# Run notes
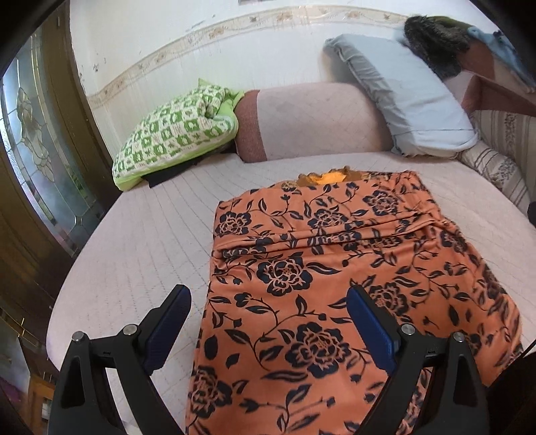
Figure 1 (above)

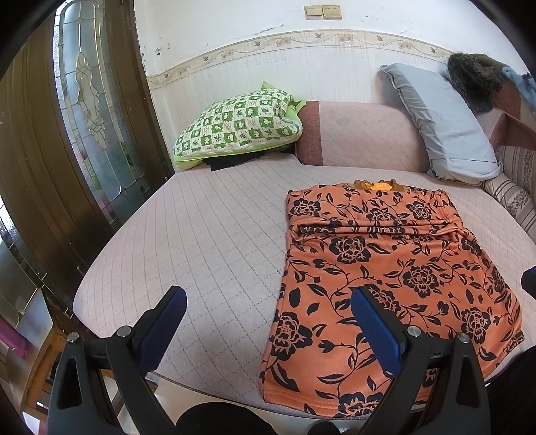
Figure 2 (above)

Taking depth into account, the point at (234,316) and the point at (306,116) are 28.9 inches apart.
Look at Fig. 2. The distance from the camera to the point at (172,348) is 10.1 inches.
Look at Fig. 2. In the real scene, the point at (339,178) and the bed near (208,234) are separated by 16.5 inches, point to point.
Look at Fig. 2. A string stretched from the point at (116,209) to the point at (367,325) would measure 45.3 inches.
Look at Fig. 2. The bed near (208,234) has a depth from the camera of 18.2 inches.
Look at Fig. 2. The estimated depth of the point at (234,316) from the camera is 11.4 inches.
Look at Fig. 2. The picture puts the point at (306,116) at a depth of 27.6 inches.
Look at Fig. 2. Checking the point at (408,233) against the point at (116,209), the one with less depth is the point at (408,233).
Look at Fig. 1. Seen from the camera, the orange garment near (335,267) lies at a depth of 11.1 inches.
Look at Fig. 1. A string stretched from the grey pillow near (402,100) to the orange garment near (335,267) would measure 20.0 inches.
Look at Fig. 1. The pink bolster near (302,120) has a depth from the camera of 22.3 inches.
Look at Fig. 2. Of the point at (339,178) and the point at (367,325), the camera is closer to the point at (367,325).
